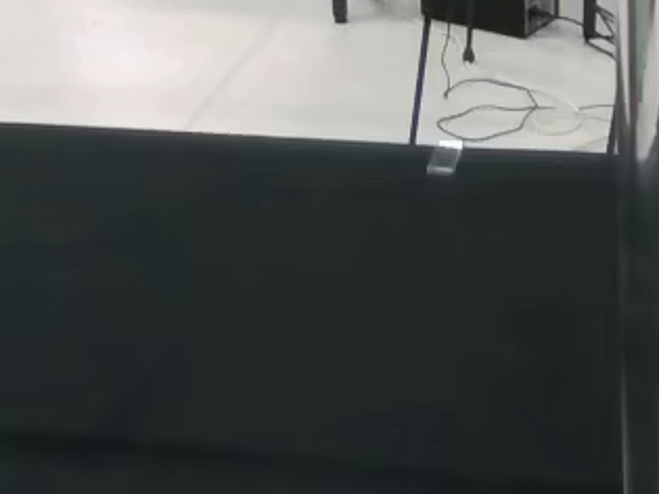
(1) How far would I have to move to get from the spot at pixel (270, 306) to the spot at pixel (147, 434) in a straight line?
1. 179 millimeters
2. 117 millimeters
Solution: 2
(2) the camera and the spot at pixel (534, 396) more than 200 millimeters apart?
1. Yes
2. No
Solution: 1
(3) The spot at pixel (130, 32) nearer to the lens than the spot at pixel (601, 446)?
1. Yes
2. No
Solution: 2
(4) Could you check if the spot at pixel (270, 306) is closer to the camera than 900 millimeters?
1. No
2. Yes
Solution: 2
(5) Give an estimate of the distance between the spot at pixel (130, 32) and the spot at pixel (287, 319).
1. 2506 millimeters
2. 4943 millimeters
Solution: 1
